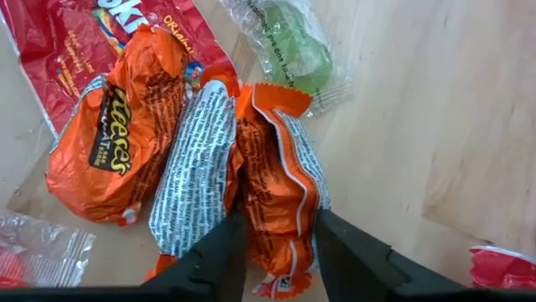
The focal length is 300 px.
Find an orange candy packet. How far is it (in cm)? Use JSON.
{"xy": [109, 152], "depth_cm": 10.0}
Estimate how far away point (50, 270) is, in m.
0.11
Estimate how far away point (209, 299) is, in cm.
5.1
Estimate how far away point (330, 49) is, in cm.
13.4
